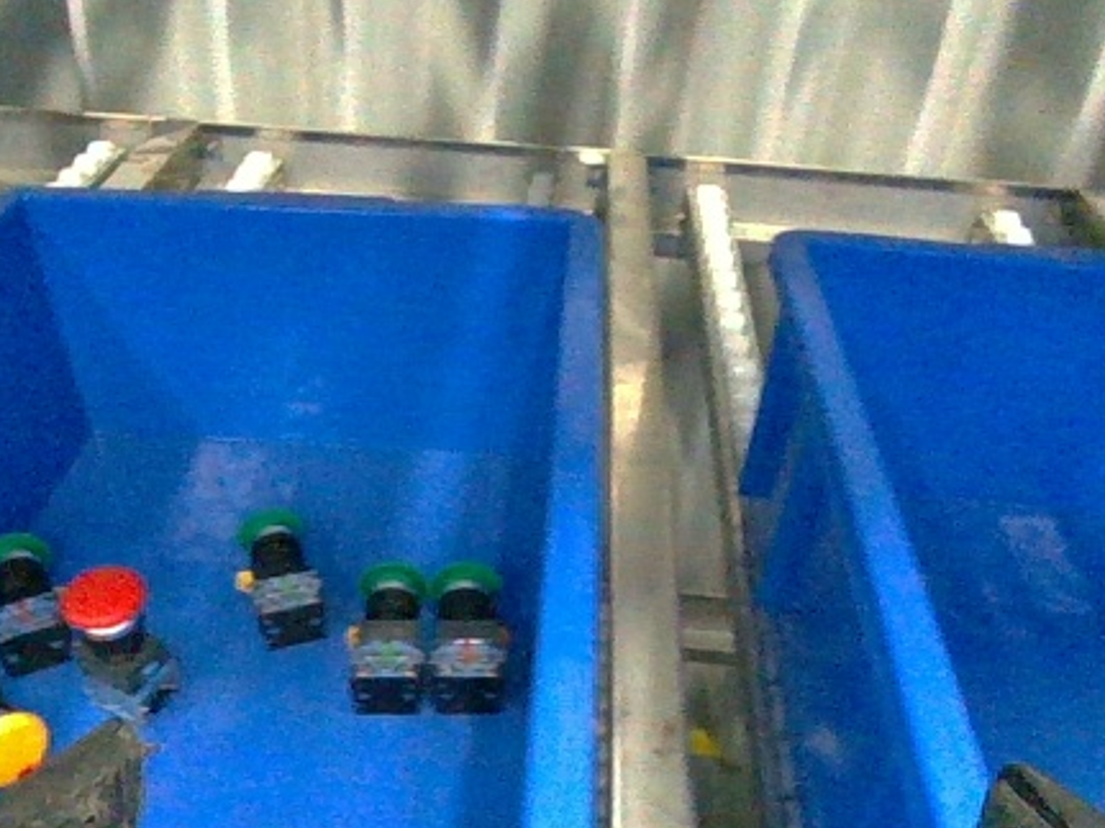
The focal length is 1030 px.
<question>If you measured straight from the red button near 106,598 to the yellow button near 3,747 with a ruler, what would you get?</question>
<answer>Approximately 85 mm</answer>
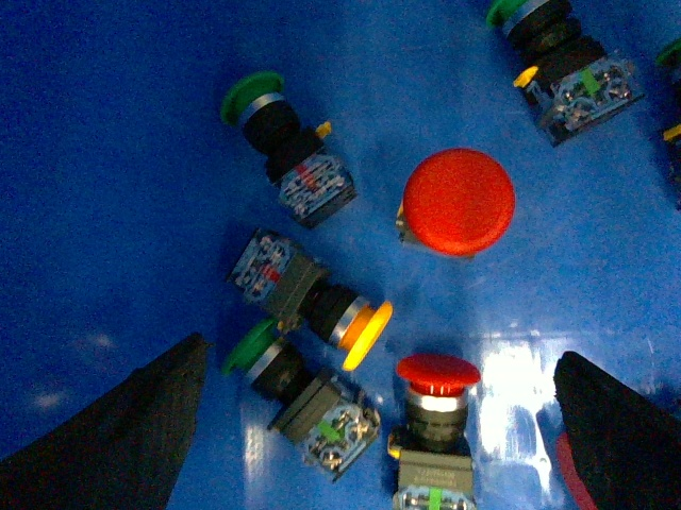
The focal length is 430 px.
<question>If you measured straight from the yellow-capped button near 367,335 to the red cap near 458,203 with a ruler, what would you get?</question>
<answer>Approximately 73 mm</answer>
